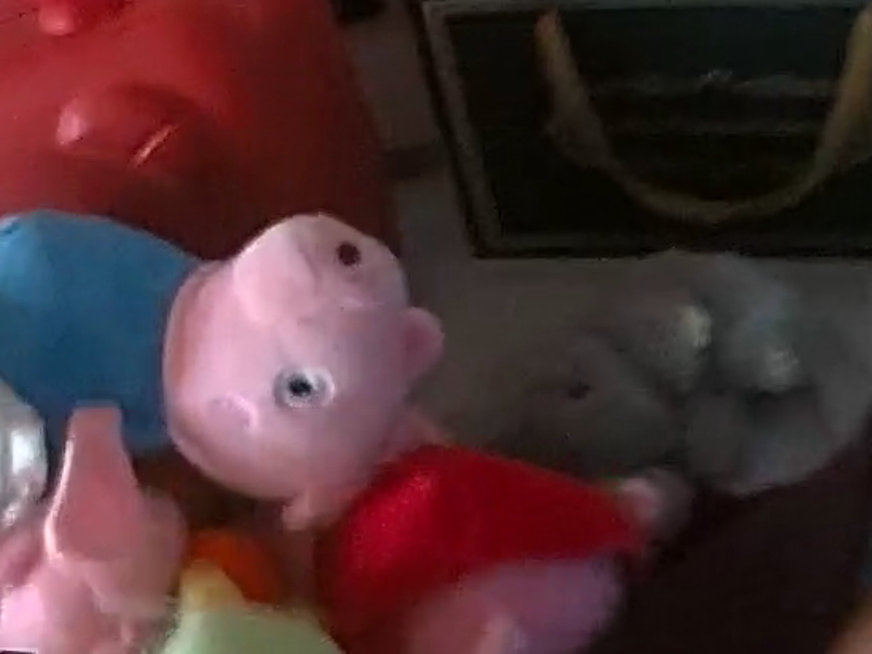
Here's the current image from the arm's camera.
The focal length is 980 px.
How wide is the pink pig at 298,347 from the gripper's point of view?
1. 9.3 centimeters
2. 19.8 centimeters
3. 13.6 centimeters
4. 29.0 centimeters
1
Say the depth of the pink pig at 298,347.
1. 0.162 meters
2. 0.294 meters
2
